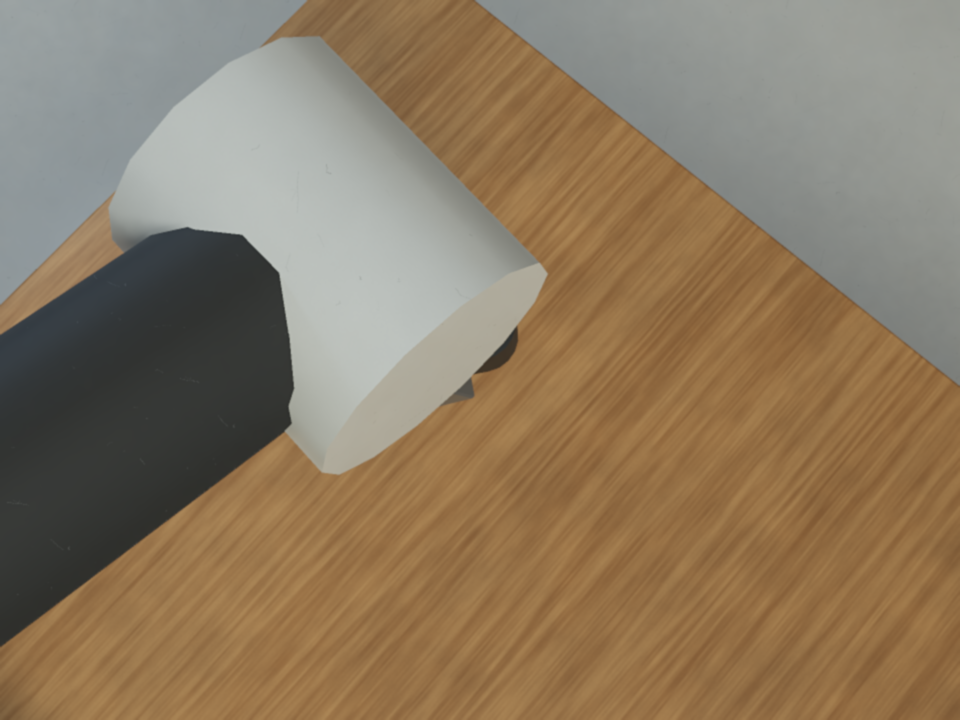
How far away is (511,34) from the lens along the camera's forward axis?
109.9cm

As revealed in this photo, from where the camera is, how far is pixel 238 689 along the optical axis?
975mm

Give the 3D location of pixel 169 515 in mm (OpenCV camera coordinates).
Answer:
(-99, 50, 485)

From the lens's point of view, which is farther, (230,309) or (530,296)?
(530,296)

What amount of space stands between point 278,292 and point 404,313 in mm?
42

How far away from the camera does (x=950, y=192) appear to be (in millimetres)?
1724

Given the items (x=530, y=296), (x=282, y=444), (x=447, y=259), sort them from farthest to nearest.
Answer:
(x=282, y=444) → (x=530, y=296) → (x=447, y=259)

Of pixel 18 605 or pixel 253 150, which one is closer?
pixel 18 605

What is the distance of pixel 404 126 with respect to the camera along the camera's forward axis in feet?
1.708

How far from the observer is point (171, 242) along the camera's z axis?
19.28 inches

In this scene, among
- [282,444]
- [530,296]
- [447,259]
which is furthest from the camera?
[282,444]

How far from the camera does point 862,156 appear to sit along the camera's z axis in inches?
68.30

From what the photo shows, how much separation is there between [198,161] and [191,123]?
13 millimetres

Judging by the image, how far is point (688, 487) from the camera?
1.013 m

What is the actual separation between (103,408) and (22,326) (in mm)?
46

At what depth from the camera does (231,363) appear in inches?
18.71

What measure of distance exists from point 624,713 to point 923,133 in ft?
3.283

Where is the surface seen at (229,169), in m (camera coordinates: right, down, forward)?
(-0.080, -0.061, 0.488)

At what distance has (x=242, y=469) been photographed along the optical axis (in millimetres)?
1013

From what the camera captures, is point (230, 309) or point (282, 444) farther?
point (282, 444)

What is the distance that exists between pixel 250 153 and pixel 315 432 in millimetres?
92

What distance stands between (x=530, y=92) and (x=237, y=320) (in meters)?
0.645

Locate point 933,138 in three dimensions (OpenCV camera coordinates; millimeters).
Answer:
(519, -254, 1742)
